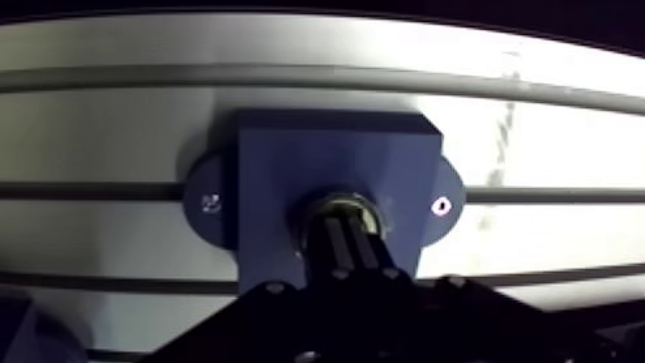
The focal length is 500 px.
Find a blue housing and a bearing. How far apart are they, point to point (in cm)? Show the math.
Blue housing: pixel (277, 175), depth: about 17.9 cm
Bearing: pixel (345, 199), depth: about 17.7 cm
Gap in the image plane: about 2.6 cm
Depth gap = 17.9 - 17.7 = 0.2 cm
Total distance = sqrt(gap in the image plane^2 + depth gap^2) = sqrt(2.6^2 + 0.2^2) = 2.6 cm
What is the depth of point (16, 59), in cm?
18.2
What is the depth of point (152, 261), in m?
0.225
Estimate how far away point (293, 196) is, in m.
0.182
